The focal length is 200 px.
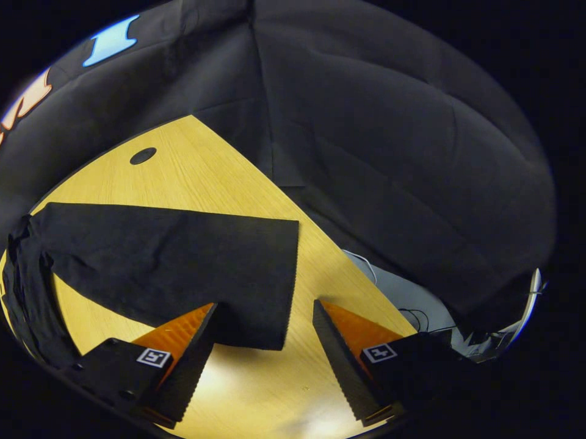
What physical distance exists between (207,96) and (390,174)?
603mm

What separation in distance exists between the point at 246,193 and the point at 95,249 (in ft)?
0.595

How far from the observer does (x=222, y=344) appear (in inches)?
3.94

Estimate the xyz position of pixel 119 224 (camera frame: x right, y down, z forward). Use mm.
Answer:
(-184, 0, 158)

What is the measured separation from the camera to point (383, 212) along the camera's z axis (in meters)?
0.574

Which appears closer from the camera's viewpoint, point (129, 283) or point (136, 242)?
point (129, 283)

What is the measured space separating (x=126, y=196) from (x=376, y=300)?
0.957 ft

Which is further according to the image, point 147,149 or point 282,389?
point 147,149

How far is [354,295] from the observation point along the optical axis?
12.7cm

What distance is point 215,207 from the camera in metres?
0.174

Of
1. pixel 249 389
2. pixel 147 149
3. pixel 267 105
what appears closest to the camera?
pixel 249 389

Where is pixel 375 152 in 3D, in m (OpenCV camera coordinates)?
(0.218, -0.200, 0.468)

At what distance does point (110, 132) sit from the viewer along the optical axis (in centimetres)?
34.1

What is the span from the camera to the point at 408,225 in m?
0.524

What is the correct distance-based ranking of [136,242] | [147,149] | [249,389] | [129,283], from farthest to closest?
[147,149], [136,242], [129,283], [249,389]

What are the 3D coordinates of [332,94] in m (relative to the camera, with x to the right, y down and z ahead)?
(0.120, -0.372, 0.429)

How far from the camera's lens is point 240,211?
171mm

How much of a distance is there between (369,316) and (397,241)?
54.9cm

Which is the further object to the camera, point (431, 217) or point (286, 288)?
point (431, 217)

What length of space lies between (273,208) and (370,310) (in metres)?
0.120

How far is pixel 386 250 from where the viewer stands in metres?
0.650

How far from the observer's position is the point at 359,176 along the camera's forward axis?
563 millimetres

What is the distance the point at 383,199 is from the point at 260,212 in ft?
1.572
